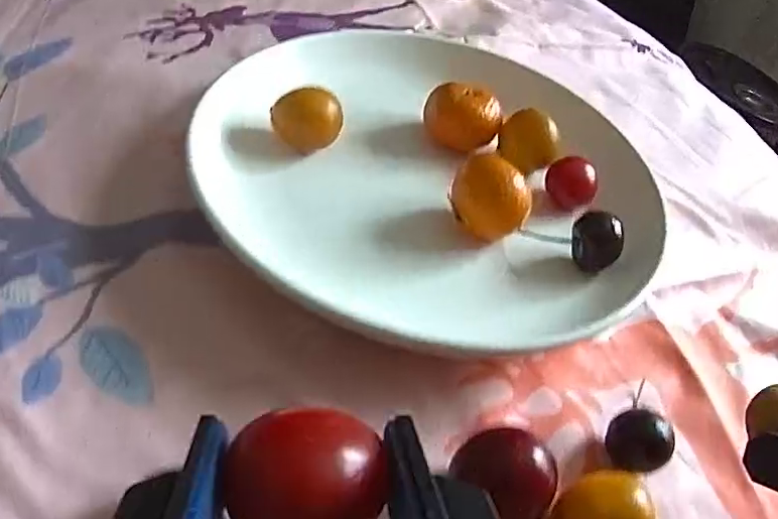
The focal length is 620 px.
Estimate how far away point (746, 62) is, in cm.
127.0
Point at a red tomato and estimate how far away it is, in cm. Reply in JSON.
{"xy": [304, 473], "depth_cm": 10.7}
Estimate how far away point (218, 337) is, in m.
0.259
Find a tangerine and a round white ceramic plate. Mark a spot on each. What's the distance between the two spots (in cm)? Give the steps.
Tangerine: pixel (462, 114), depth ~ 32.7 cm
Round white ceramic plate: pixel (350, 228), depth ~ 30.2 cm
Difference in the image plane ~ 9.2 cm
Depth difference = 32.7 - 30.2 = 2.5 cm
Distance = sqrt(difference in the image plane**2 + depth difference**2) = sqrt(9.2**2 + 2.5**2) = 9.5 cm
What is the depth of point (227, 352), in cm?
25.5
